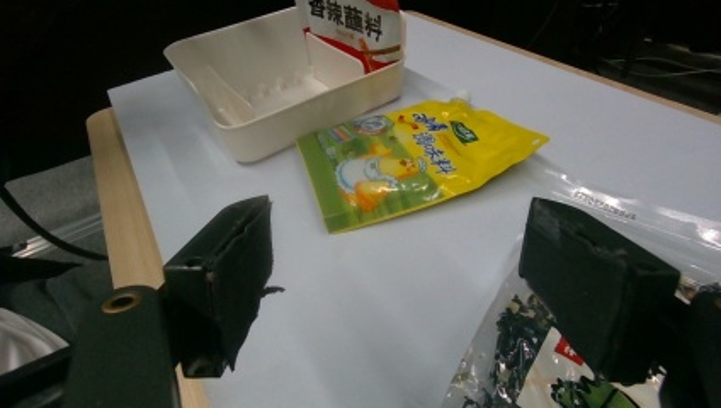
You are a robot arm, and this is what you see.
Query: Now determine: the bag at x=545, y=357 or pixel x=80, y=143, which is farther from the camera?
Result: pixel x=80, y=143
Query: From this vantage point, how far off is pixel x=509, y=160 (cm)? Digits only.
Result: 30.9
Query: How far back from the lens is pixel x=437, y=131 (cm)? Digits only.
Result: 35.3
Query: Pixel x=691, y=232 and pixel x=408, y=107: how much farther off is the second one (cm)? Digits only.
Result: 13.4
Query: Is pixel x=403, y=247 located more distant from the camera compared to pixel x=31, y=153?
Result: No
Query: What's the straight distance from the bag at x=545, y=357 over to pixel x=80, y=143 (cm)? Digits only.
Result: 144.3
Query: Quick check: how far is pixel x=408, y=107 from pixel x=31, y=153 (cm)? Digits only.
Result: 132.8
